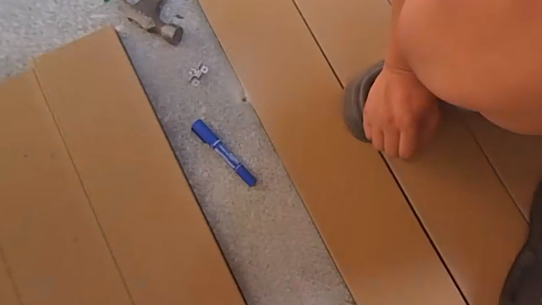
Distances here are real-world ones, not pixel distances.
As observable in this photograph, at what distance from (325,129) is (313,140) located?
0.026 m

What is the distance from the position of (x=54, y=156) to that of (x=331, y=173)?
0.453 m

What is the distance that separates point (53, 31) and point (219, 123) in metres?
0.343

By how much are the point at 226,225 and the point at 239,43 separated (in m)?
0.305

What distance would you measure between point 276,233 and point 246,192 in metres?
0.083

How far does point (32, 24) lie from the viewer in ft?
1.996

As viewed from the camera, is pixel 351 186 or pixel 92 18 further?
pixel 92 18

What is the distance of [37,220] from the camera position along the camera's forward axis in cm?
55.3

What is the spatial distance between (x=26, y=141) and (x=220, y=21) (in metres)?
0.367

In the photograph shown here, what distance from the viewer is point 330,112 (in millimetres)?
551

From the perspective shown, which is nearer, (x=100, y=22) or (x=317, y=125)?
(x=317, y=125)

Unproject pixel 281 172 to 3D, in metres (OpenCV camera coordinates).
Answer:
(0.017, 0.034, 0.568)

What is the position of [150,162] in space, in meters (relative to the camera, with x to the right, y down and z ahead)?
(-0.193, 0.017, 0.550)

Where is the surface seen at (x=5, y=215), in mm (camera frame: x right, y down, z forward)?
(-410, 97, 527)

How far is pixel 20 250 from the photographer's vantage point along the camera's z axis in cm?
53.6

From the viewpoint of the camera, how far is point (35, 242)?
0.550 m

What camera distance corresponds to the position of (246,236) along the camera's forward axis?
551mm

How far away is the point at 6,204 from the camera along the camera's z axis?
0.528 meters

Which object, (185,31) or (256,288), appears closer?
(256,288)

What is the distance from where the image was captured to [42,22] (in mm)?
609

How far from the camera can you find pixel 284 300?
1.752ft
